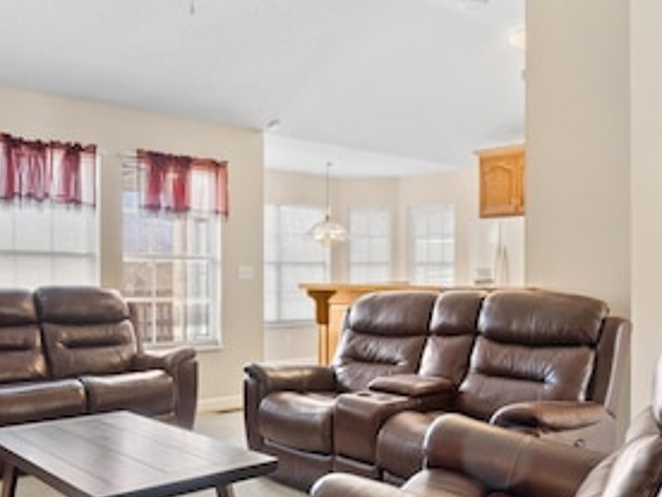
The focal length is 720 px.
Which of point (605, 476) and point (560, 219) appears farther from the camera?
point (560, 219)

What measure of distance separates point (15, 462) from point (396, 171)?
753cm

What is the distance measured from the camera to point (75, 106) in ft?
18.7

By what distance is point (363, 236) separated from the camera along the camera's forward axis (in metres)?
10.2

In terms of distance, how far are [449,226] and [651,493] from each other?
8.33 metres

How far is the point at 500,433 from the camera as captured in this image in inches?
97.7

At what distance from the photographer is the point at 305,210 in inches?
387

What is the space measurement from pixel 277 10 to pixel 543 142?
2123 mm

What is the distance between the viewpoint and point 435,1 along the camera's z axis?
200 inches

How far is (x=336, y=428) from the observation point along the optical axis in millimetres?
3564

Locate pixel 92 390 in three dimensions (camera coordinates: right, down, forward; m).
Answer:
(-1.48, 0.88, 4.45)

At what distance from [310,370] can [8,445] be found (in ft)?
6.16

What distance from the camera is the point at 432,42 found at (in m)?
5.77

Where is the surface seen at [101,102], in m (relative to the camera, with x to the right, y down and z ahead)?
(-1.82, -1.15, 5.79)

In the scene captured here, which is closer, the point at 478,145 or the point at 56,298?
the point at 56,298

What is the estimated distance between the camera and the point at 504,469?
7.76 ft

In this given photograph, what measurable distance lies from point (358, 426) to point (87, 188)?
330 cm

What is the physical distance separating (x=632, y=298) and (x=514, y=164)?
3.24 meters

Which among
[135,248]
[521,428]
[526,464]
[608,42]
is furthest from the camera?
[135,248]

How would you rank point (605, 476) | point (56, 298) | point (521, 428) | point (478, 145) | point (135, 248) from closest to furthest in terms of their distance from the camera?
point (605, 476) < point (521, 428) < point (56, 298) < point (135, 248) < point (478, 145)

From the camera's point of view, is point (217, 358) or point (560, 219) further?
point (217, 358)

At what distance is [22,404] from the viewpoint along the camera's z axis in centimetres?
411

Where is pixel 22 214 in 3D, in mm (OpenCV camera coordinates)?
(-2301, -243, 5407)
